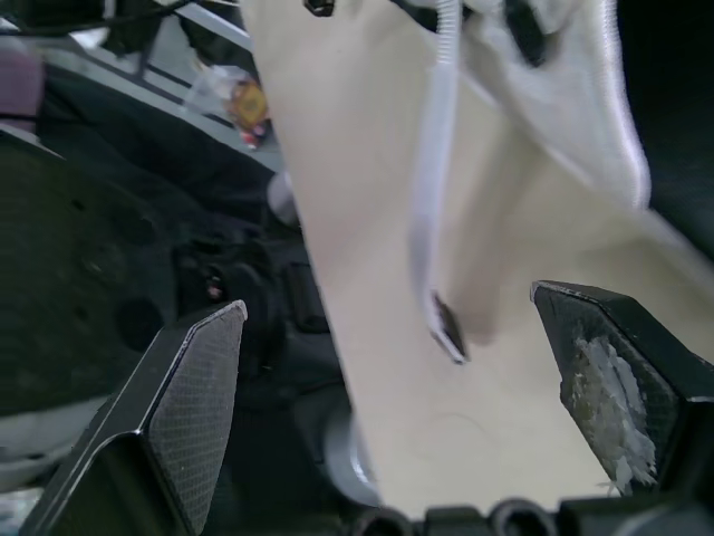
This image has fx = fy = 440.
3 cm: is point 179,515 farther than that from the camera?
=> yes
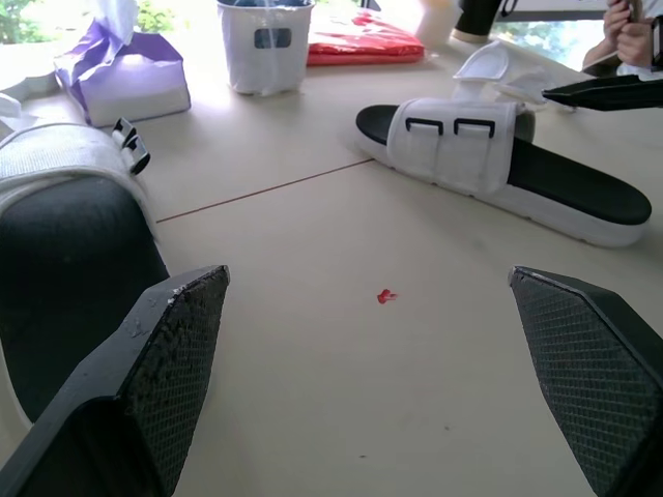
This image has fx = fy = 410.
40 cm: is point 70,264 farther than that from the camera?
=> no
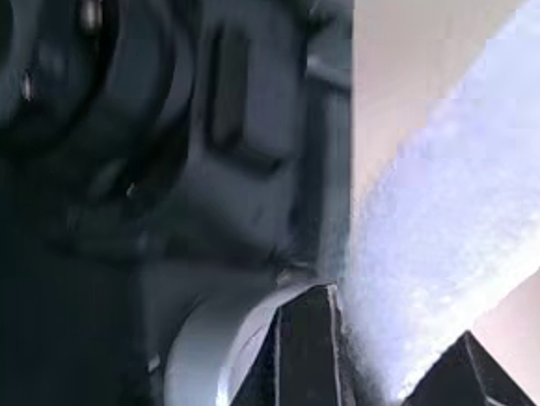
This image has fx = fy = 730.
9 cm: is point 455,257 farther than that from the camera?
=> no
